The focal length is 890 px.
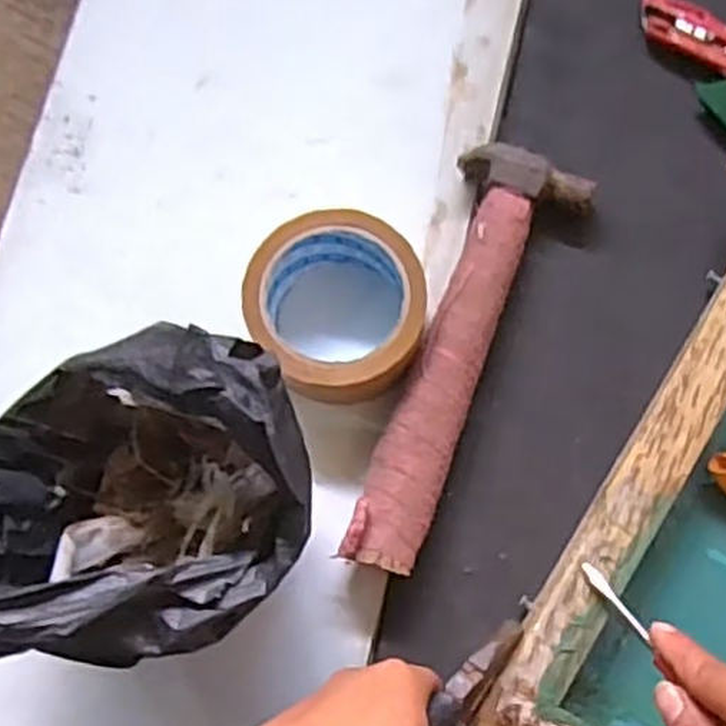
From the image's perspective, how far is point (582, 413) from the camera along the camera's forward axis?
52.0 cm

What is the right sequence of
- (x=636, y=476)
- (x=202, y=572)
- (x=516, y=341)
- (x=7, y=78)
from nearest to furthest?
(x=202, y=572) → (x=636, y=476) → (x=516, y=341) → (x=7, y=78)

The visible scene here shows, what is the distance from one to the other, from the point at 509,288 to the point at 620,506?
0.142 m

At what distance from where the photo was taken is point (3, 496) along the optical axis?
41.9cm

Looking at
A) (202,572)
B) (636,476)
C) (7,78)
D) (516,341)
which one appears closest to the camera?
(202,572)

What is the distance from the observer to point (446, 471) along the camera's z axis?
487 millimetres

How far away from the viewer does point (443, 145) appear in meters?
0.564

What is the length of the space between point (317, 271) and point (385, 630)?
0.214 m

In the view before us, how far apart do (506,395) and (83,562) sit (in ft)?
0.809

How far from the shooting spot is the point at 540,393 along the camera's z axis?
52.3cm

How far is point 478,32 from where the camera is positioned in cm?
58.1

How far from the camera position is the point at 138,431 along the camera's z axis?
48.6cm

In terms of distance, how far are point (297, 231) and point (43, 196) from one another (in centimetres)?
17.0

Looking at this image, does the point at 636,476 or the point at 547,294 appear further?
the point at 547,294

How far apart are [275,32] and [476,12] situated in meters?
0.127

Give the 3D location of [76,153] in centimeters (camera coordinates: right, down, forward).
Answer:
(-17.0, -12.4, 57.5)

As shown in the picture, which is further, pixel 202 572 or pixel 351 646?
pixel 351 646

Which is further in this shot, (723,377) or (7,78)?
(7,78)

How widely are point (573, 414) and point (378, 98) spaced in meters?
0.232

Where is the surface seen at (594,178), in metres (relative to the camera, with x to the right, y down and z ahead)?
(0.145, -0.114, 0.555)

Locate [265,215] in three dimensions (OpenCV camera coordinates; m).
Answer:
(-0.057, -0.089, 0.566)

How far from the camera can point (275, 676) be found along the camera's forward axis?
19.37 inches

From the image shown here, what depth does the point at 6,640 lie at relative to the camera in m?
0.373
